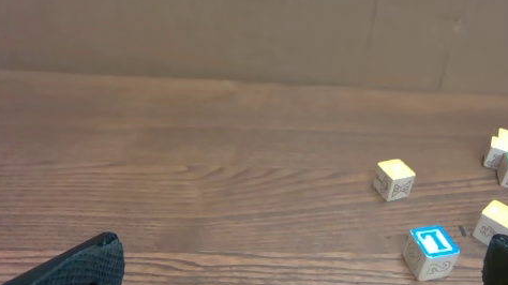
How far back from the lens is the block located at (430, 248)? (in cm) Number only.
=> 28.0
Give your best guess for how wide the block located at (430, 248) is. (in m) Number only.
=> 0.041
